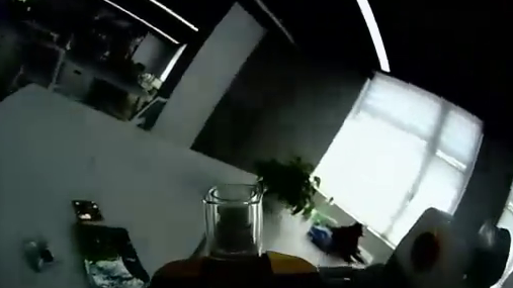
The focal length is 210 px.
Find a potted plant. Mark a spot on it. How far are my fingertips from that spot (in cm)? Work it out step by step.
Where the fingertips would meet: at (230, 238), depth ≈ 12.4 cm
Potted plant: at (287, 182), depth ≈ 106.4 cm
Forward = object depth − fingertip depth = 106.4 − 12.4 = 94.0 cm
Right of the fingertips ≈ 27.2 cm
Down from the fingertips ≈ 8.4 cm
Total distance = √(forward² + right² + down²) = √(94.0² + 27.2² + 8.4²) = 98.2 cm
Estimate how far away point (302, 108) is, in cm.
295.5
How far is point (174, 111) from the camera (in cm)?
292.0
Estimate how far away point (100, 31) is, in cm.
336.0
